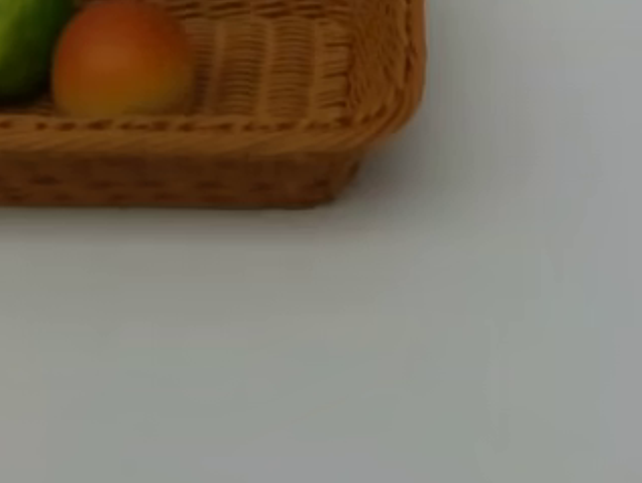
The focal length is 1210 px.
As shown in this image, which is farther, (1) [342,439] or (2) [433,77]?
(2) [433,77]

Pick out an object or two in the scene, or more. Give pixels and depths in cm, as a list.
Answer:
- tan basket (358, 73): 55.3 cm

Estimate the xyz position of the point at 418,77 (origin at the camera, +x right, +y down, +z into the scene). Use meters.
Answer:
(0.038, -0.063, 0.479)

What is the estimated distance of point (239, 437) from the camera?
1.455ft

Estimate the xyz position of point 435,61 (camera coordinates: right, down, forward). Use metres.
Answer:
(0.055, -0.087, 0.598)

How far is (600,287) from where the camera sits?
48.7 centimetres

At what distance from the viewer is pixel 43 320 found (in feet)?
1.614

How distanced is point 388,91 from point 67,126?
12.7 centimetres

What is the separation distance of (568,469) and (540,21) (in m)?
0.267

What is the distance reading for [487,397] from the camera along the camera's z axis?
451mm

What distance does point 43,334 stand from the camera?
0.486m

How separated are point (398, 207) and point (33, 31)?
0.176 m

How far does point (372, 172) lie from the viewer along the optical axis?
0.544m

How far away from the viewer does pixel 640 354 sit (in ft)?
1.514

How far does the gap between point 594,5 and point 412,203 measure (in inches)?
6.51

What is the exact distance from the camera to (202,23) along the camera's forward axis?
607 mm

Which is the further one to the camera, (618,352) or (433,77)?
(433,77)
